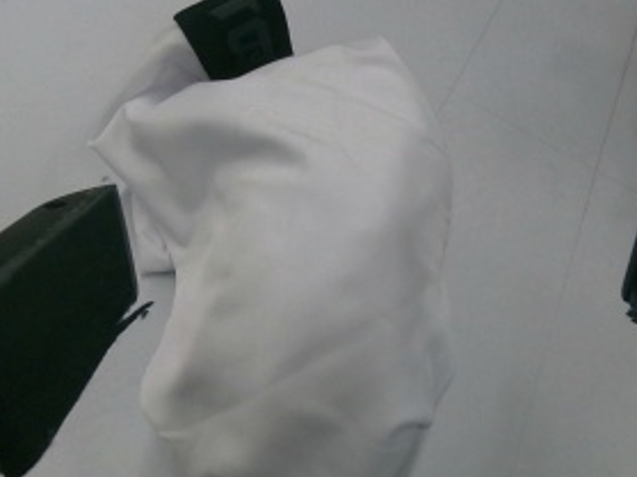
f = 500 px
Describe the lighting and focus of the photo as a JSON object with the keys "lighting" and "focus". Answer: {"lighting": "dim and soft", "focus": "slightly soft"}
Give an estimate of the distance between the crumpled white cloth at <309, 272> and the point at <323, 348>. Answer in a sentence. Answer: It comes to 2.0 cm.
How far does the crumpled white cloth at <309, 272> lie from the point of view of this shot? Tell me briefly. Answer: 13.4 cm from the camera.
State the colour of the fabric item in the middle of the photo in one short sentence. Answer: The fabric item is white.
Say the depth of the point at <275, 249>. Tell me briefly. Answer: Close to 13.9 cm.
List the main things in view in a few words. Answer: Cloth with a dark band, gripper fingers, pale surface
